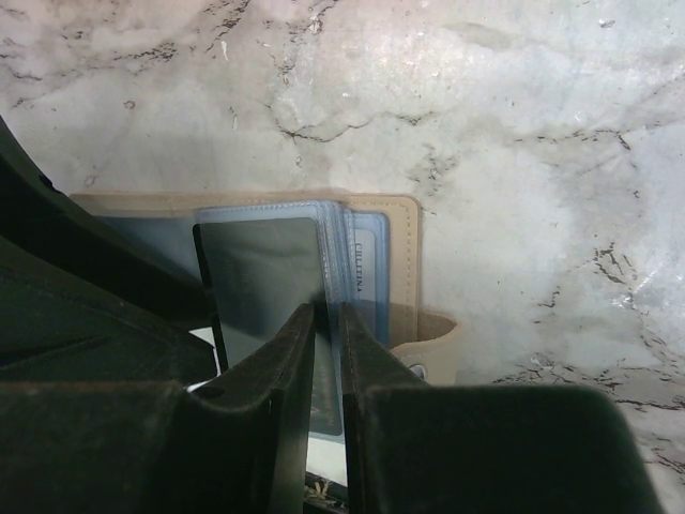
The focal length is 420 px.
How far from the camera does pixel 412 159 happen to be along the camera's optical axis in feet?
0.451

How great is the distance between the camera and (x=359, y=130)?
14.1 cm

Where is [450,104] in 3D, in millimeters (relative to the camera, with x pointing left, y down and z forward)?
(-32, -48, 129)

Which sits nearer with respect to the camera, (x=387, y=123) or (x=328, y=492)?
(x=387, y=123)

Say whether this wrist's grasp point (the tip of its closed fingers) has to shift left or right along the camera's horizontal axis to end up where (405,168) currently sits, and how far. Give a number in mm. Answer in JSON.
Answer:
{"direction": "right", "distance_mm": 26}

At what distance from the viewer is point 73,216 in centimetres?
15.4

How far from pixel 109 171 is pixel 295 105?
3.80 inches

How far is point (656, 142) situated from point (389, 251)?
0.082 metres

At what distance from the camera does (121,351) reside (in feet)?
0.424

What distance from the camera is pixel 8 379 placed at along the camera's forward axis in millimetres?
119

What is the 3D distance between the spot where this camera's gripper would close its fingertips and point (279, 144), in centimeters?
6.4

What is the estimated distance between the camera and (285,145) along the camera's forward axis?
0.498 feet

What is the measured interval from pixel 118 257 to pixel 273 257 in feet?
0.199

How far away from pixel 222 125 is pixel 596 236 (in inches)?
5.27

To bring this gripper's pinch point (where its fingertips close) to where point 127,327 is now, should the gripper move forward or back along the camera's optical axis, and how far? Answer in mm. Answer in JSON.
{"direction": "back", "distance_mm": 21}

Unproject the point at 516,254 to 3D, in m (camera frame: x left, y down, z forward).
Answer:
(-0.055, -0.002, 0.134)

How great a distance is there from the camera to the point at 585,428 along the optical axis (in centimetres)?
3.1

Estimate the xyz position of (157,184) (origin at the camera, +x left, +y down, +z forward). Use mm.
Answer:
(80, -32, 177)

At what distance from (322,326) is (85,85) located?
144mm

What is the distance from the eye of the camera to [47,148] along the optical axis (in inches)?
7.66

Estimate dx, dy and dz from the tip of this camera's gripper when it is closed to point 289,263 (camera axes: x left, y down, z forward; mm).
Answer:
(14, -18, 2)

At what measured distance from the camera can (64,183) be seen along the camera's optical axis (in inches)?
7.74

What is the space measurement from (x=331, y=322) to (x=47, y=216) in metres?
0.108

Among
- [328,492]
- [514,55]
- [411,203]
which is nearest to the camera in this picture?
[514,55]

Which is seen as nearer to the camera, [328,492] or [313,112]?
[313,112]

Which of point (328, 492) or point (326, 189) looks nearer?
point (326, 189)

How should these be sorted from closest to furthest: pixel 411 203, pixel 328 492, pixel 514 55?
pixel 514 55
pixel 411 203
pixel 328 492
